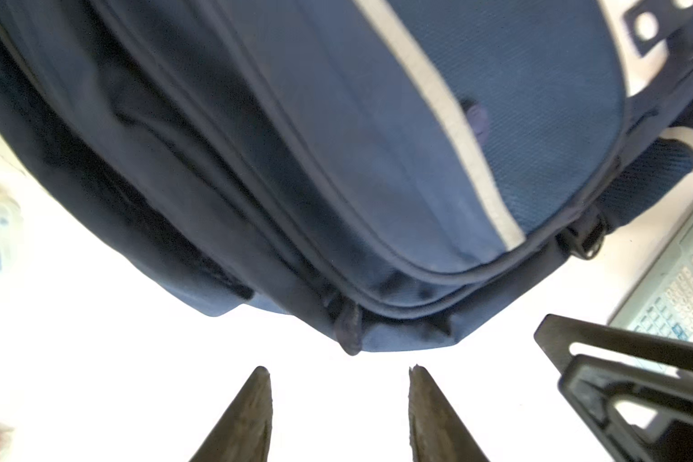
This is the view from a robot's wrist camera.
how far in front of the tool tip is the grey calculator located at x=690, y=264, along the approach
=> About 6.7 inches
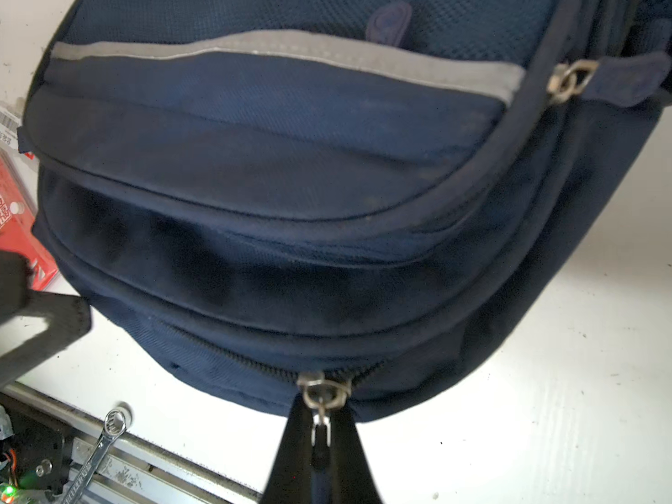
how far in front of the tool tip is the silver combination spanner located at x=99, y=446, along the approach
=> About 4.5 inches
